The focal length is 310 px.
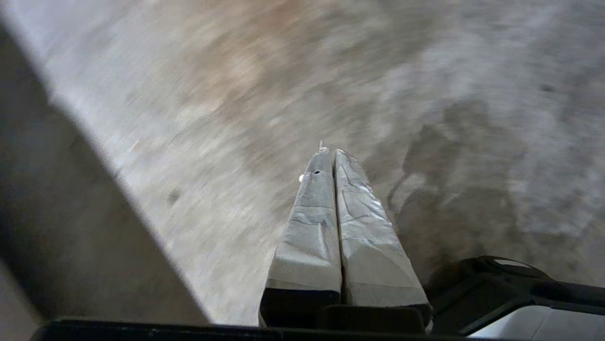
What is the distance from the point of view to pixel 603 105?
521mm

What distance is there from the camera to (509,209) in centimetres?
54.1

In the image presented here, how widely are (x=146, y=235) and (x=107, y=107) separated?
9.35 inches

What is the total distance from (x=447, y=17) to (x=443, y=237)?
0.380 metres

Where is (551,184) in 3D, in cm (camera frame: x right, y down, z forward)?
(44.2, 1.8, 53.5)

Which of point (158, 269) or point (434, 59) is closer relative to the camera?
point (434, 59)

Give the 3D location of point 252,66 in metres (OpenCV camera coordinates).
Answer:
(-0.086, -0.186, 0.524)

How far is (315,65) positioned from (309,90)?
42 millimetres

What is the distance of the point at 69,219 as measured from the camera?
55.5 cm

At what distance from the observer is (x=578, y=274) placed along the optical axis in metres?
0.550

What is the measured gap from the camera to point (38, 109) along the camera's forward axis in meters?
0.538

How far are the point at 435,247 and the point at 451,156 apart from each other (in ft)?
0.545

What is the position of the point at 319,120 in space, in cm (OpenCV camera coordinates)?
(2.9, -9.4, 53.1)

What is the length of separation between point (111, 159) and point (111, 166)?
1.3 cm

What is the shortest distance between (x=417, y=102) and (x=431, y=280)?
322mm

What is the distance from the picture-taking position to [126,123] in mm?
538

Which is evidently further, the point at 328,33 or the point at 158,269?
the point at 158,269

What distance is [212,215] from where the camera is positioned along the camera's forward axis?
21.65 inches

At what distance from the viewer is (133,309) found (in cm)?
56.9

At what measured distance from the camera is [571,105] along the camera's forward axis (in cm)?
52.2
